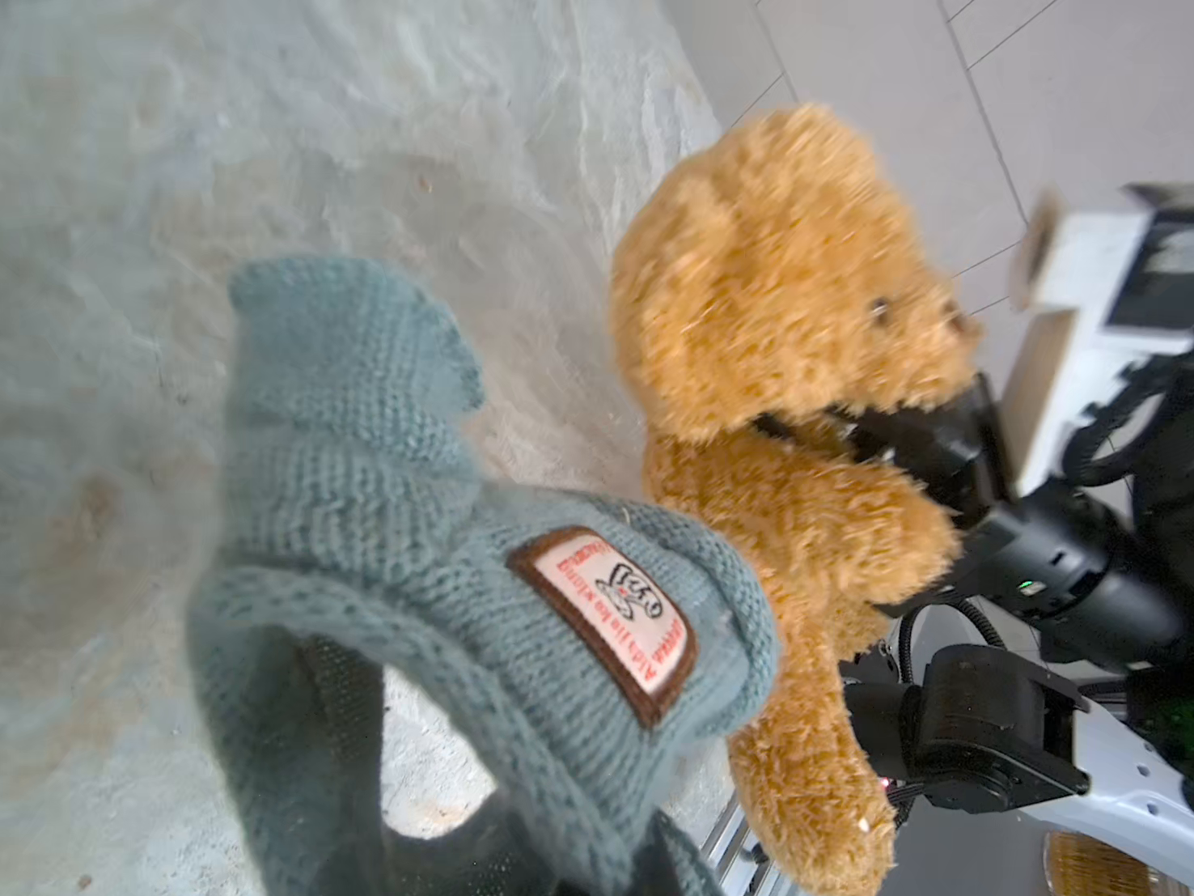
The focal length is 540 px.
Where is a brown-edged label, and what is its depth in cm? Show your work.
Pixel: (602, 623)
Edge pixels: (548, 533), (681, 690)
Size in pixels = √((681 - 548)² + (690 - 533)²) = 206 px
Real size ≈ 3.3 cm
Depth = focal length · real size / size in pixels = 540 · 3.3 / 206 = 8.7 cm
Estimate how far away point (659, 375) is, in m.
0.166
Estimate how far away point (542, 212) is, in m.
0.364
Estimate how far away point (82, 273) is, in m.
0.215
